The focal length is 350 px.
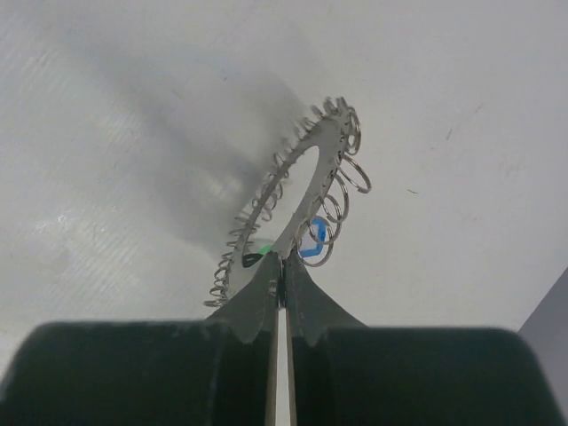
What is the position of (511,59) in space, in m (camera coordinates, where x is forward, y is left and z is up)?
(0.344, -0.227, 0.159)

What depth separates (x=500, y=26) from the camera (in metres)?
0.330

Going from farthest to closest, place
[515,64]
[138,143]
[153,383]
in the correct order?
[515,64] > [138,143] > [153,383]

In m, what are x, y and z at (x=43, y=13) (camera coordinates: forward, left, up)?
(0.213, 0.150, 0.127)

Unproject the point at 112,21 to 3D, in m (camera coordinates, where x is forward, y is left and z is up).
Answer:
(0.226, 0.114, 0.129)

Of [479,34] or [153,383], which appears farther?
[479,34]

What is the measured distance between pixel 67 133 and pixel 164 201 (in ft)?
0.257

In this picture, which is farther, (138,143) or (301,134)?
(301,134)

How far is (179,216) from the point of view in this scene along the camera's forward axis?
0.273m

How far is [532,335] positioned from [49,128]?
2.005 ft

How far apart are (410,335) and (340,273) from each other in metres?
0.311

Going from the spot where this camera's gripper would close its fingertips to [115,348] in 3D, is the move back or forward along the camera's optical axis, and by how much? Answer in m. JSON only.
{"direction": "back", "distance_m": 0.117}

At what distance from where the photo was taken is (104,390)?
30 millimetres

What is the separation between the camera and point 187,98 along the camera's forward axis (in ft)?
0.830

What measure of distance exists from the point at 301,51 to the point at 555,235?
39.8 cm

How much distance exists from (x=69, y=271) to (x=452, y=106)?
0.364m

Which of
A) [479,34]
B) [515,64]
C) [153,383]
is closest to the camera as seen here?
[153,383]

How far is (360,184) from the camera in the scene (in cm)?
32.1

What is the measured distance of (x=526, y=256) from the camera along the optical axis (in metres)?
0.426

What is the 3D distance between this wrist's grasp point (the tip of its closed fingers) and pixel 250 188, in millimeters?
146

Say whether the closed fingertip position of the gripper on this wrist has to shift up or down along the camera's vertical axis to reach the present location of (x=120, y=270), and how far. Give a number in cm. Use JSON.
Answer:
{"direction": "down", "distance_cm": 2.3}

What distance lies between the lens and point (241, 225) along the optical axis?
292 millimetres

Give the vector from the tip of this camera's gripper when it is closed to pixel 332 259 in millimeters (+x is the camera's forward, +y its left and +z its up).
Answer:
(182, -47, -22)

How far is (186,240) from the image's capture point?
27.9 cm

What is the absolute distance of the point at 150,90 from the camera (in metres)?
0.243

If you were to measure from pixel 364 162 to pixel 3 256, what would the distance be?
0.952 feet

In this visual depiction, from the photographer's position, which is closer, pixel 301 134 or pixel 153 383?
pixel 153 383
